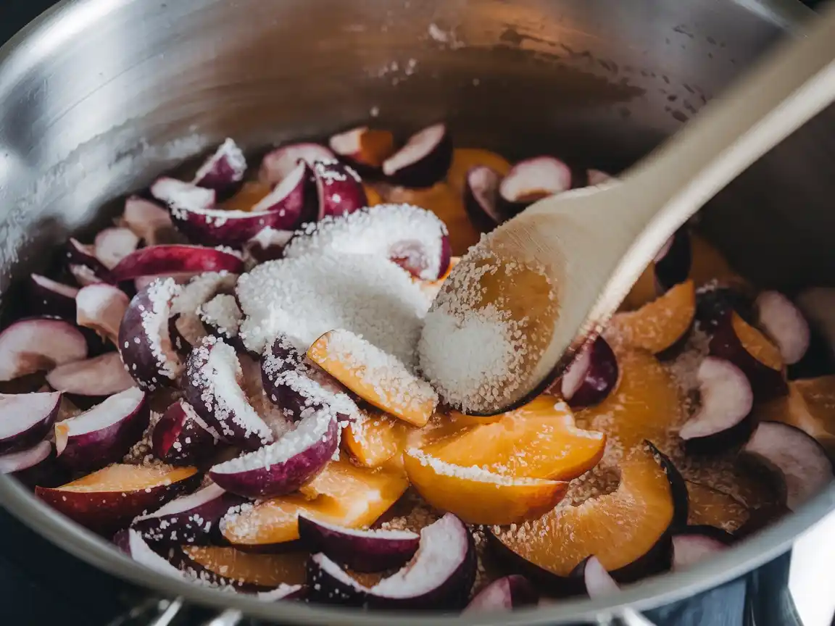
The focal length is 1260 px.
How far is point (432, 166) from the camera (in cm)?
46.2
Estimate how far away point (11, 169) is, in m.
0.397
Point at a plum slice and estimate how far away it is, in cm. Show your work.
Position in the image: (602, 526)
Opposite edges: (514, 561), (672, 498)
Apparent span = √((672 − 514)² + (561 − 498)²) = 170 px
Physical span ≈ 4.8 cm
Depth = focal length × physical span ÷ apparent span = 1260 × 4.8 ÷ 170 = 35.6 cm
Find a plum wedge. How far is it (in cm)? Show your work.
Position in the image: (415, 578)
Opposite edges: (314, 593), (475, 560)
Apparent span = √((475 − 314)² + (593 − 560)²) = 164 px
Physical span ≈ 4.3 cm
Depth = focal length × physical span ÷ apparent span = 1260 × 4.3 ÷ 164 = 33.0 cm
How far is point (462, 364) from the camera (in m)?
0.366
